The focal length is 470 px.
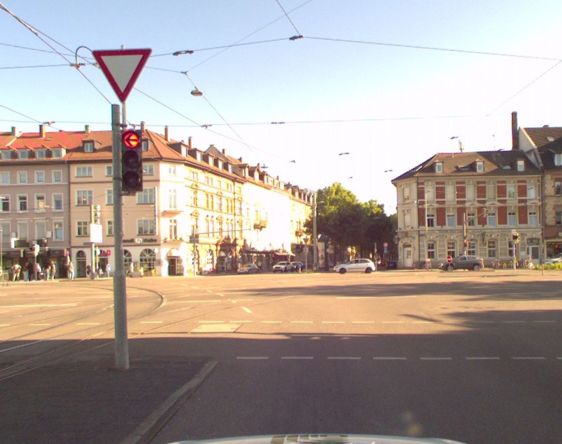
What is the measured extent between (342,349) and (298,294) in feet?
35.2

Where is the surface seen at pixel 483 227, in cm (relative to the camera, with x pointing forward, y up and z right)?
(5599, -69, 2467)

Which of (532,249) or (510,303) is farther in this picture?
(532,249)

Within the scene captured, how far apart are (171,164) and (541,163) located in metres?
45.5

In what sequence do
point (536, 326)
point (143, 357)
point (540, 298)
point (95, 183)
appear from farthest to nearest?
point (95, 183) > point (540, 298) > point (536, 326) > point (143, 357)

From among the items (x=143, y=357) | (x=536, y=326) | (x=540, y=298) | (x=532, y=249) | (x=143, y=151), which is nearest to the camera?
(x=143, y=151)

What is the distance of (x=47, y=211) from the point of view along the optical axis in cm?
6008

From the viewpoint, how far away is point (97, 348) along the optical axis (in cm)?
782

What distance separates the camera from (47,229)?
196 feet

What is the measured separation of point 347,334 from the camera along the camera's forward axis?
8.76m

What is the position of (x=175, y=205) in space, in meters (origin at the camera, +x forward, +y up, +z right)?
(60.34, 1.90, -13.12)

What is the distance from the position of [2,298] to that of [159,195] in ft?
131

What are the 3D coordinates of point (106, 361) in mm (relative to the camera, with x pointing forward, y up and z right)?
(6805, -1992, -2506)

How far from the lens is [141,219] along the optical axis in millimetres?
59217

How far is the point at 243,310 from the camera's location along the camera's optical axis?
1312 cm

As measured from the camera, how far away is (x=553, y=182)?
56.1 meters

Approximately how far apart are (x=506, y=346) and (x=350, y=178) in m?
16.8

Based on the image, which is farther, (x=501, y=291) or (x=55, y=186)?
(x=55, y=186)

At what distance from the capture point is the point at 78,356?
23.4 ft

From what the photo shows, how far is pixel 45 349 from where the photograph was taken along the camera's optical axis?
7.82m

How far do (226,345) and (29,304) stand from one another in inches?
471

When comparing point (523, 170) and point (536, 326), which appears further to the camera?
point (523, 170)

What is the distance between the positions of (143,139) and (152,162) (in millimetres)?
55203
